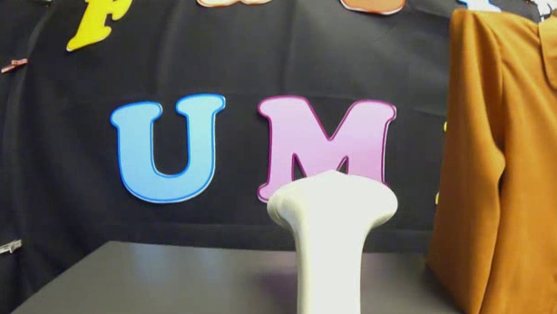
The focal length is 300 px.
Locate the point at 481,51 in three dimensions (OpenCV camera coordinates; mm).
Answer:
(205, -152, 253)

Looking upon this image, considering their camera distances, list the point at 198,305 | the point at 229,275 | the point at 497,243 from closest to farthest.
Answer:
the point at 497,243 < the point at 198,305 < the point at 229,275

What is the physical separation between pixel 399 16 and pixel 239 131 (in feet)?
2.051

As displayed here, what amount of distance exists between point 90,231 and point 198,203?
40.0 centimetres

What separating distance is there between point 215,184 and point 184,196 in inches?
3.74

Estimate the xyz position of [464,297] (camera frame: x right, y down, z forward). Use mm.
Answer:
(201, 166, 241)

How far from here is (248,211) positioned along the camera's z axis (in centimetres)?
80.2

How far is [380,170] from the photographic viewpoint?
0.809m

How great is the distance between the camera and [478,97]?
24.5cm

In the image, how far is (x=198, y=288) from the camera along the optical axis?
1.094 ft

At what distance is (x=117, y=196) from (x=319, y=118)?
0.627 meters

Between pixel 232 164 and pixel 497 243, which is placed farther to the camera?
pixel 232 164

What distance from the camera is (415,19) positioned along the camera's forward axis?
778 millimetres

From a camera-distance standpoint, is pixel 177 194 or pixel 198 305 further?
pixel 177 194

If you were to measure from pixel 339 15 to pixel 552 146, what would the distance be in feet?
2.378

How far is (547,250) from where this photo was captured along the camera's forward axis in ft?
0.694

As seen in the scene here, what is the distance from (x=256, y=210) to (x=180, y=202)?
215mm

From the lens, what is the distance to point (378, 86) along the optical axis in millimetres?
795

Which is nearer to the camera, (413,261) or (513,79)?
(513,79)

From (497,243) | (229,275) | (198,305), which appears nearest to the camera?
(497,243)

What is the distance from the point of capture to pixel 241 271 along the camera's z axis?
38.3 cm

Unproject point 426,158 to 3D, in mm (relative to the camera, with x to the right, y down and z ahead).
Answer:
(435, -13, 812)

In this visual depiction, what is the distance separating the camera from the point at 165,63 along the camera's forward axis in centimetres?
76.5
